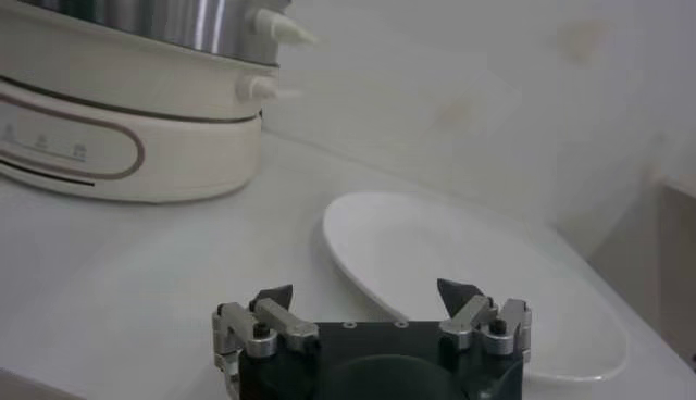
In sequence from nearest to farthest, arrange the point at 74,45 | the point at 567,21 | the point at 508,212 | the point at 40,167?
the point at 74,45, the point at 40,167, the point at 567,21, the point at 508,212

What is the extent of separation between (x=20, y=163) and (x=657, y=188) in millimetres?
928

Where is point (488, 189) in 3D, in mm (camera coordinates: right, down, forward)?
(272, -33, 706)

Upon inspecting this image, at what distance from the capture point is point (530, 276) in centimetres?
42.6

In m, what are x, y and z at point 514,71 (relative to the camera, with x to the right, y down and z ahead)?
(0.291, -0.240, 0.630)

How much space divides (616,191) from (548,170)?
13.6 cm

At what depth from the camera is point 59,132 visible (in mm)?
285

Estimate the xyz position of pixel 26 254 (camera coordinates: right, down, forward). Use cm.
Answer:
(-22.5, 3.3, 24.6)

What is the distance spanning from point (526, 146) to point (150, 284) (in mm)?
653

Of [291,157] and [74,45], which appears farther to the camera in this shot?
[291,157]

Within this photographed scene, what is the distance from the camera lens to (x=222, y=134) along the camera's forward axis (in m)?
0.356

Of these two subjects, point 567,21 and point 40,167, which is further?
point 567,21

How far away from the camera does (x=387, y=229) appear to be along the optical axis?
0.431 meters

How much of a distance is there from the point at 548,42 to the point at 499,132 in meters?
0.165

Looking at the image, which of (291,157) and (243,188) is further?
(291,157)

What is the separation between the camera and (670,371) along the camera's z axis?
34.6cm

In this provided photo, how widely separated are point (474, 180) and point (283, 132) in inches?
15.44

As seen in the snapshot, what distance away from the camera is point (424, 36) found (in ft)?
2.069

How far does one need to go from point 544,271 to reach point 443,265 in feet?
0.459

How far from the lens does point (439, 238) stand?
460mm

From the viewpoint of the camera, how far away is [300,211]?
43.6cm

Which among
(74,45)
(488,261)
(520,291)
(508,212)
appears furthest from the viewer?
(508,212)

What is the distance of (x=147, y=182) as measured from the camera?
322 millimetres
